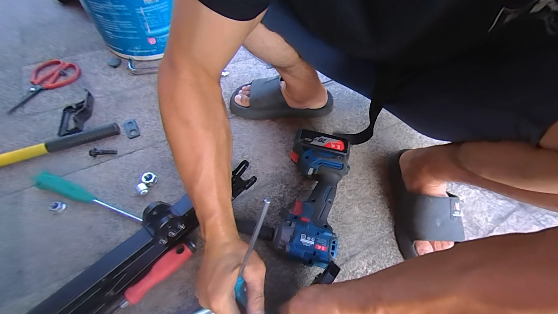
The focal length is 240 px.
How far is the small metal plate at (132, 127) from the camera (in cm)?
55.2
